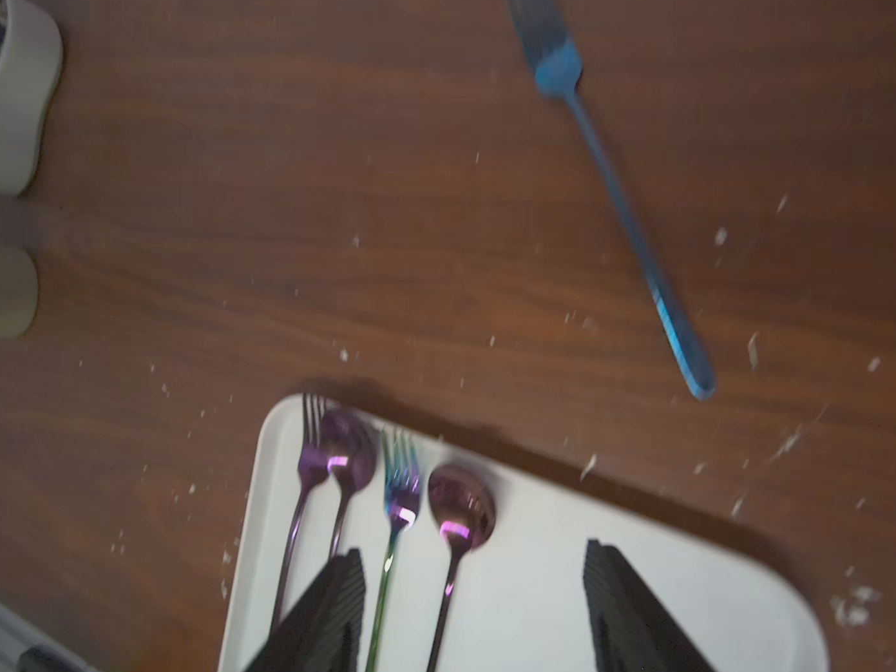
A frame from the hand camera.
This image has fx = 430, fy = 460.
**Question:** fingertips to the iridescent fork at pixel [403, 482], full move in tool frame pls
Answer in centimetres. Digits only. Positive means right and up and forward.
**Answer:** [-2.9, -9.7, 12.2]

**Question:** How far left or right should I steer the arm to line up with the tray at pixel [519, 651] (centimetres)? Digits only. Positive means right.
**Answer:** 3.4

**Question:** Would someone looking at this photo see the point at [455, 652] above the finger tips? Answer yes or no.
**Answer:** No

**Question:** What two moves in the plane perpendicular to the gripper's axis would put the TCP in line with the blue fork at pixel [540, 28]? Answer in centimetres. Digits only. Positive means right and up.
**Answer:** [4.4, 11.7]

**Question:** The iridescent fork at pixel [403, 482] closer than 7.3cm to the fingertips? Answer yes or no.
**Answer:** No

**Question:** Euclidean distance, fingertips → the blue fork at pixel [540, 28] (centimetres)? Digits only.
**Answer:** 23.9

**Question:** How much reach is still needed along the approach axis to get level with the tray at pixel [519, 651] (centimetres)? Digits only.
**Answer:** 7.0

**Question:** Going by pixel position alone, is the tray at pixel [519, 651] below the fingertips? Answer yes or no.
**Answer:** Yes

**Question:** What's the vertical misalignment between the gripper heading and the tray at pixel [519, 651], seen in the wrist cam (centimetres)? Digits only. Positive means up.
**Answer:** -15.5

